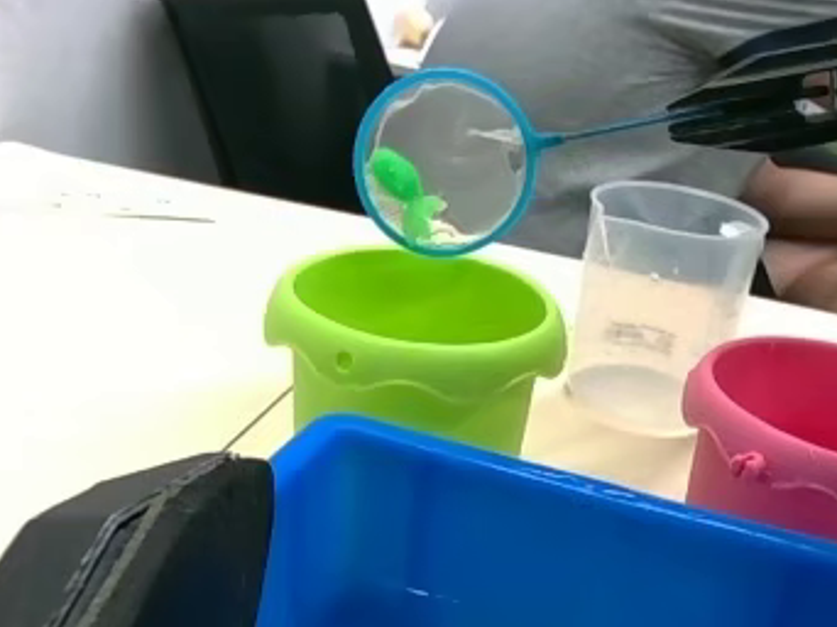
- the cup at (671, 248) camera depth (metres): 0.48
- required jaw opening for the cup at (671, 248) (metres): 0.09
